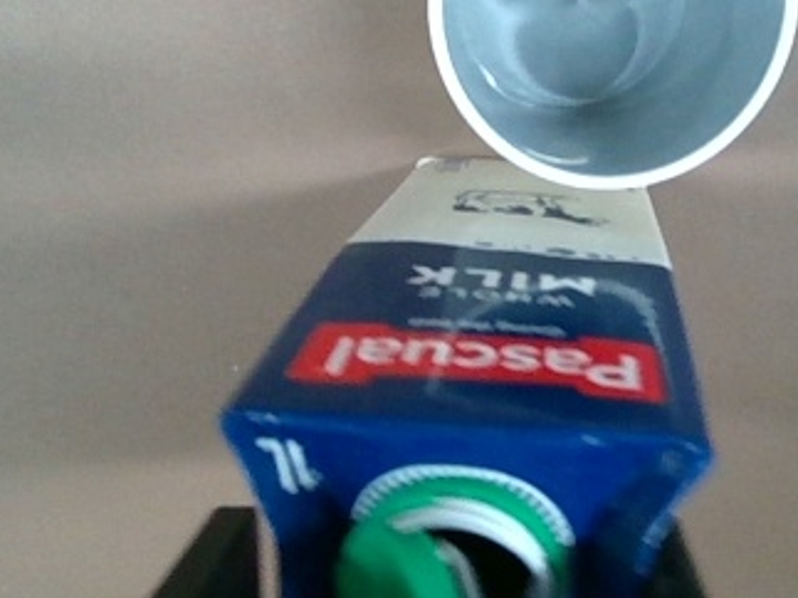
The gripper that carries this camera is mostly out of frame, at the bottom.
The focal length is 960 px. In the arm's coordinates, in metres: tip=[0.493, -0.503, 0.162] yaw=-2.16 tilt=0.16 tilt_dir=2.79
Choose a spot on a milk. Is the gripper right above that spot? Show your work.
Milk: at (478, 366)
Spot straight below the gripper: (444, 590)
Gap right in the image: about 0.007 m
Gap up in the image: about 0.047 m
Image right, in the arm's axes = (cos(yaw), sin(yaw)) = (cos(-2.16), sin(-2.16)) = (-0.556, -0.831)
Image up, in the arm's axes = (-sin(yaw), cos(yaw)) = (0.831, -0.556)
Move = gap right * image right + gap up * image up = 0.007 * (-0.556, -0.831) + 0.047 * (0.831, -0.556) = (0.035, -0.032) m
Goal = tip + move = (0.493, -0.503) + (0.035, -0.032) = (0.528, -0.535) m
Distance to move = sqrt(0.035^2 + (-0.032)^2) = 0.047 m
Lined up (within 0.02 m)? 0.047 >= 0.02, so no
